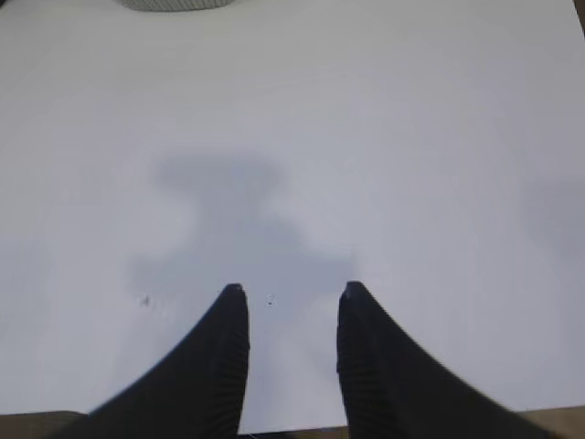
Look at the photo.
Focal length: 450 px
**Question:** What's the distance from my viewpoint to point (157, 124)? Use cm.
**Answer:** 38.4 centimetres

**Question:** What's the distance from my viewpoint to point (120, 359)? Use cm.
**Answer:** 33.2 centimetres

**Question:** What's the distance from my viewpoint to point (285, 283)? Use cm.
**Answer:** 34.2 centimetres

**Question:** What's the distance from my viewpoint to point (259, 279)? Use cm.
**Answer:** 34.4 centimetres

